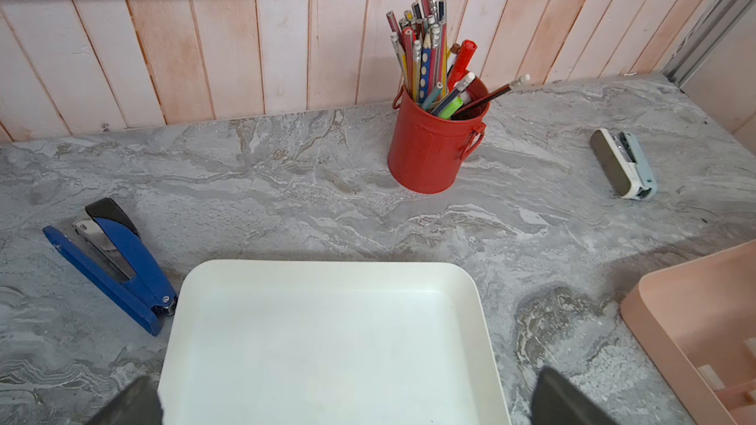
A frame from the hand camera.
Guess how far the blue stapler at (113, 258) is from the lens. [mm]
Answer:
356
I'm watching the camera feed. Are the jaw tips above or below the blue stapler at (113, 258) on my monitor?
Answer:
below
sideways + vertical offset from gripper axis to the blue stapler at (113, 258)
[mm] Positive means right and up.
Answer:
-218, -141
